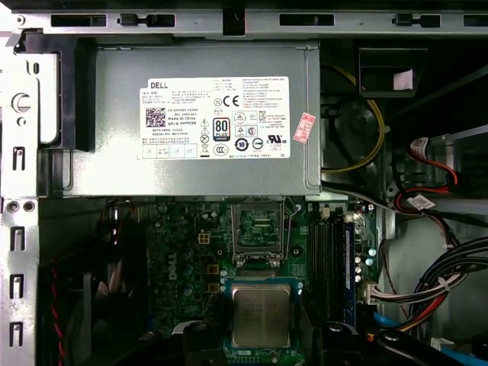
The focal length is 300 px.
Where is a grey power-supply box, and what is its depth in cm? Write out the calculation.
Position in the image: (206, 114)
Endpoints: (95, 118), (319, 118)
Size in pixels = 319 − 95 = 224 px
Physical size ≈ 11.6 cm
Distance from the camera = focal length × physical size ÷ size in pixels = 300 × 11.6 ÷ 224 = 15.5 cm
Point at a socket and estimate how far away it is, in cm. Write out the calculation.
Position in the image: (258, 227)
Endpoints: (232, 228), (282, 228)
Size in pixels = 282 − 232 = 50 px
Physical size ≈ 4.9 cm
Distance from the camera = focal length × physical size ÷ size in pixels = 300 × 4.9 ÷ 50 = 29.4 cm
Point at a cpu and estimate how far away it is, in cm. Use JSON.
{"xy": [261, 316], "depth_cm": 15.1}
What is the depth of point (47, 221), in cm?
15.1
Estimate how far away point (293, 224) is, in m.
0.295
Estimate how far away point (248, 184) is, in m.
0.157
